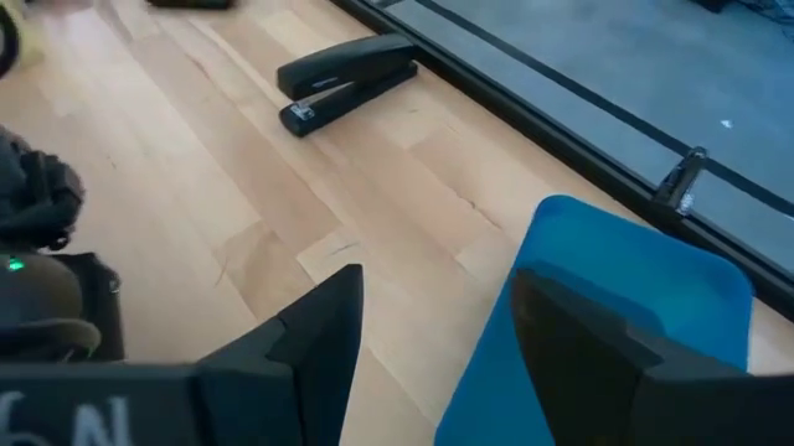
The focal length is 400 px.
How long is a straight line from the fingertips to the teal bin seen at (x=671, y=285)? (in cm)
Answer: 23.6cm
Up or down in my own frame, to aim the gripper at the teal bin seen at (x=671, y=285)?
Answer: down
